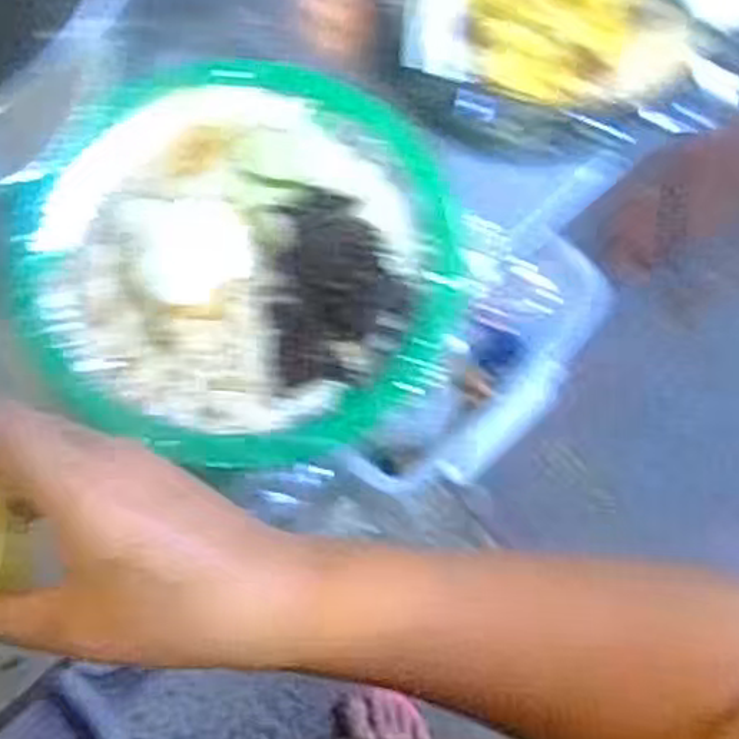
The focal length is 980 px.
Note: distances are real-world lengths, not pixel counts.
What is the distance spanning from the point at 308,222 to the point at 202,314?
0.279 feet

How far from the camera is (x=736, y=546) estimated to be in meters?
1.585

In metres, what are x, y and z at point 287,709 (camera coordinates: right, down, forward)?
(-0.063, 0.260, 0.738)

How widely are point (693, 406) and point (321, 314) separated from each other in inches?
46.03

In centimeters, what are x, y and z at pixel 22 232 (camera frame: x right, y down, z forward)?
(-20.2, -8.0, 55.8)

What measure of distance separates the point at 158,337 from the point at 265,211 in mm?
94

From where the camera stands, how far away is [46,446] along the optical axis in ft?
1.060

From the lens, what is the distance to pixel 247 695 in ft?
2.436

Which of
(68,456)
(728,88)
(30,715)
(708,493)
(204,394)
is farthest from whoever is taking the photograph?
(708,493)

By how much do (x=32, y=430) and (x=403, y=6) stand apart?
419 millimetres

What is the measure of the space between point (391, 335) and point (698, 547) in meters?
1.205

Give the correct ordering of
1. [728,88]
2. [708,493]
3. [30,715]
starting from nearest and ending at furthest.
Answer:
[728,88] < [30,715] < [708,493]

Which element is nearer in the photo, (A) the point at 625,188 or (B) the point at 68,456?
(B) the point at 68,456

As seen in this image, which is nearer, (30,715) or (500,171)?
(500,171)

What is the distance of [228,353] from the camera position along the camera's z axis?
53.4 cm

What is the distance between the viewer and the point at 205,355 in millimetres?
537

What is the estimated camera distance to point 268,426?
0.534 m

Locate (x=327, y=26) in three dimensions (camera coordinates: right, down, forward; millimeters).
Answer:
(-29, -227, 651)

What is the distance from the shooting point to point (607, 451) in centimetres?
171.2

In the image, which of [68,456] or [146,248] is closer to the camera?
[68,456]

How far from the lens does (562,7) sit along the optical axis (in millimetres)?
631

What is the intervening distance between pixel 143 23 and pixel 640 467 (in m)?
1.302

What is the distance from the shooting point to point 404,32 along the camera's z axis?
0.620 m
